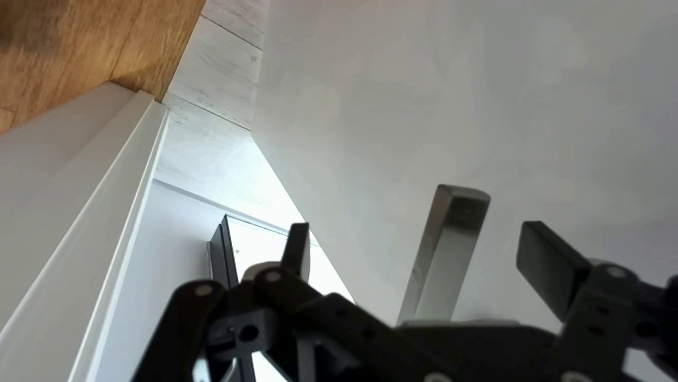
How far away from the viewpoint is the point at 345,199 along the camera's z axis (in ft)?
1.609

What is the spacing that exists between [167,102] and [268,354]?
1.030 meters

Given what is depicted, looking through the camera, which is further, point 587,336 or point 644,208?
point 644,208

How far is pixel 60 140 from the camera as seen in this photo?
18.19 inches

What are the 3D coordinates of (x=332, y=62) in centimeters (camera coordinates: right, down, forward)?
(-1.3, -18.5, 54.9)

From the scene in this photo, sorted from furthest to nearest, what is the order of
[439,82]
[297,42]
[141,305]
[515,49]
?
[297,42] > [141,305] > [439,82] > [515,49]

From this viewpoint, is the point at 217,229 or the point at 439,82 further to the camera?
the point at 217,229

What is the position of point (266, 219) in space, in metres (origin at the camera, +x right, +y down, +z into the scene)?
(-0.234, 0.080, 1.211)

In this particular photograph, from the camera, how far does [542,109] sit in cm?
23.0

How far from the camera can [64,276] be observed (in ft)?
0.842

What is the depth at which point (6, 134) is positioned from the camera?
417 millimetres

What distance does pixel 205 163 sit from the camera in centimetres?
109.3

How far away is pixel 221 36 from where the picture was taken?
991 mm

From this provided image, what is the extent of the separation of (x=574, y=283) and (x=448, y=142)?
197 millimetres

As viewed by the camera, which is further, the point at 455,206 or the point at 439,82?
the point at 439,82

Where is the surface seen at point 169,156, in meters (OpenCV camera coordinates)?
(-0.467, -0.100, 1.056)

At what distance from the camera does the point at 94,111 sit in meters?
0.637

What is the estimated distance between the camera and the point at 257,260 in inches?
29.71

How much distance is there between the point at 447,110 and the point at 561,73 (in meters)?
0.098

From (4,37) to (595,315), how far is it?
1178mm

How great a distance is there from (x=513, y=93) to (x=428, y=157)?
0.312 ft

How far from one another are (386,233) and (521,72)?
199mm

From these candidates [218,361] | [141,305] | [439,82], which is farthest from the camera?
[141,305]
